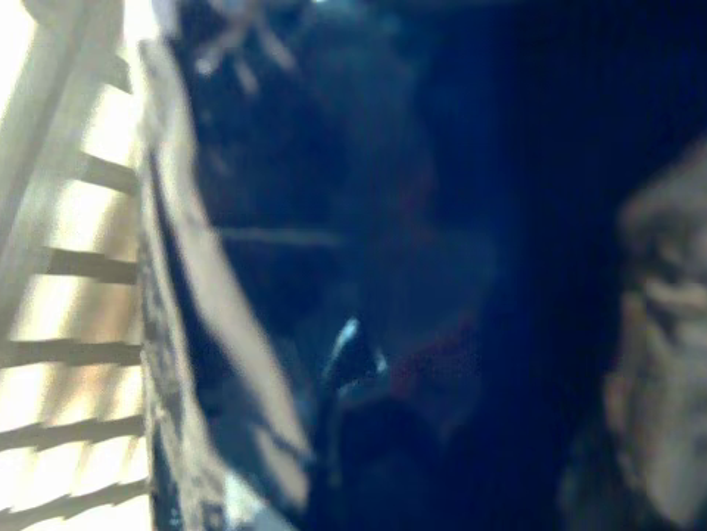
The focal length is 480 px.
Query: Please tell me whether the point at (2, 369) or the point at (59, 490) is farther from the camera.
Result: The point at (59, 490), I'd say.
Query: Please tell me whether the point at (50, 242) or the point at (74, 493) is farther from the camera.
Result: The point at (74, 493), I'd say.
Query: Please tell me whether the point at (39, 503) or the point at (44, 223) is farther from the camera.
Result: The point at (39, 503), I'd say.
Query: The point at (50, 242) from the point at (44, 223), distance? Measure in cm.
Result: That's roughly 0.7 cm.
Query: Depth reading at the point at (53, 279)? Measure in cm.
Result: The point at (53, 279) sits about 17.7 cm away.
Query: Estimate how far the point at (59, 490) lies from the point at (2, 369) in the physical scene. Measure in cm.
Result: The distance is about 6.8 cm.
